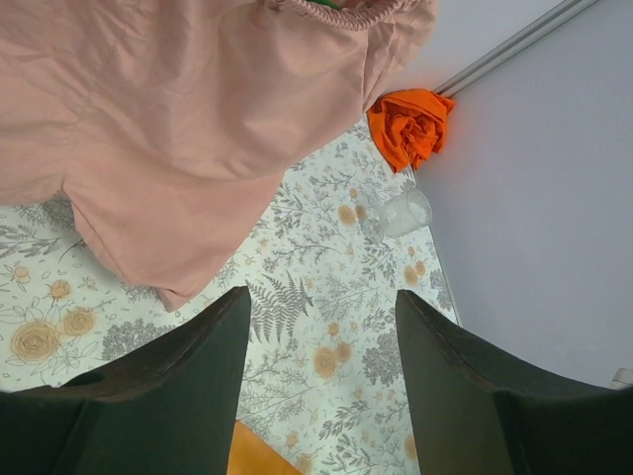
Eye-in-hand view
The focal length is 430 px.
- Need depth of the point at (x=140, y=52) from the camera. Reply in plain English.
- The z-distance from the camera to the point at (x=140, y=52) is 32.6 cm.
- the depth at the point at (x=423, y=322)? Reply in plain English.
- The point at (x=423, y=322) has a depth from the camera of 10.8 cm.
- The point at (x=135, y=325) closer than the point at (x=445, y=213)? Answer yes or no.
- Yes.
- Tell me the distance between the point at (x=140, y=52) and the point at (x=445, y=213). Reply in plain English.
- In the real scene, the point at (x=140, y=52) and the point at (x=445, y=213) are separated by 79.5 cm, point to point.
